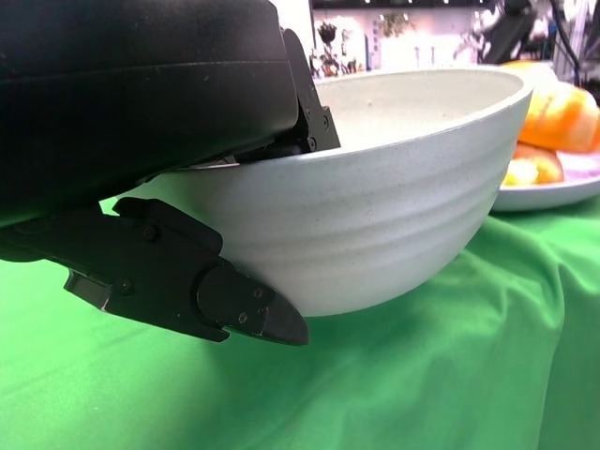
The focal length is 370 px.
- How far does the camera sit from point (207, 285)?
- 10.1 centimetres
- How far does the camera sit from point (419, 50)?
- 450.6 centimetres
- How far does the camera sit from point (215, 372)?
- 14.7 centimetres
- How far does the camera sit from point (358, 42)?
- 444.1 centimetres
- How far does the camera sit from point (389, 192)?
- 10.8 centimetres
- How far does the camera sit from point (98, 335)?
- 17.8 centimetres
